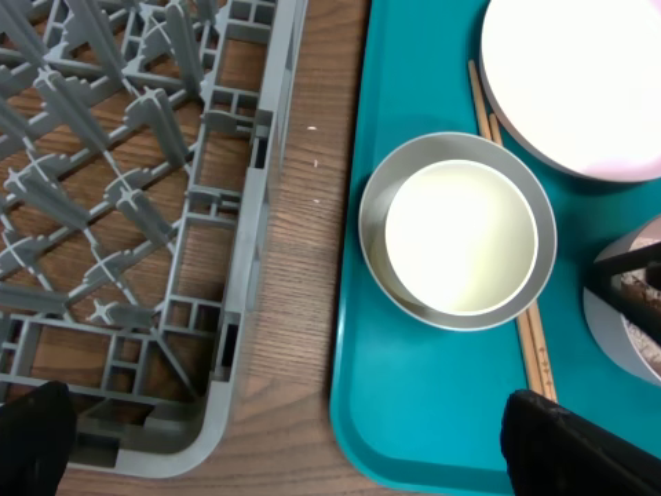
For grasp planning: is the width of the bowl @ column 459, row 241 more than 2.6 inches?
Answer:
Yes
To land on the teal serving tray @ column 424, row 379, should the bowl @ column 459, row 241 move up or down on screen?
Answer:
Down
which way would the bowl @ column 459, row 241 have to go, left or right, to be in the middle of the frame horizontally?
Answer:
Left
